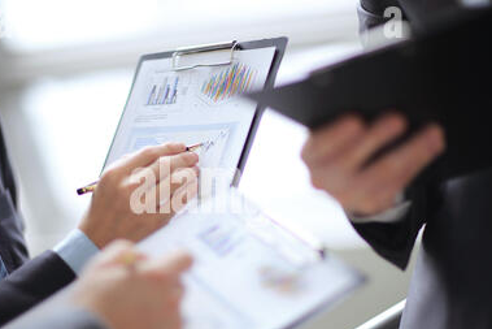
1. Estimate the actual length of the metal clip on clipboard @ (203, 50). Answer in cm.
The longest measurement of the metal clip on clipboard @ (203, 50) is around 9 cm.
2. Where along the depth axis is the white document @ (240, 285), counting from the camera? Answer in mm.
The camera is separated from the white document @ (240, 285) by 853 mm.
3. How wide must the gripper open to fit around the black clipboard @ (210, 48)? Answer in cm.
The true width of the black clipboard @ (210, 48) is 22 cm.
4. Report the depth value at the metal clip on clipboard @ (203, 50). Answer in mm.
The distance from the camera to the metal clip on clipboard @ (203, 50) is 1220 mm.
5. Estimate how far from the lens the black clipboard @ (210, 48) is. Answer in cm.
In this image, the depth of the black clipboard @ (210, 48) is roughly 121 cm.
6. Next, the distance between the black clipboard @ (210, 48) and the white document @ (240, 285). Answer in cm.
The black clipboard @ (210, 48) and the white document @ (240, 285) sit about 47 cm from each other.
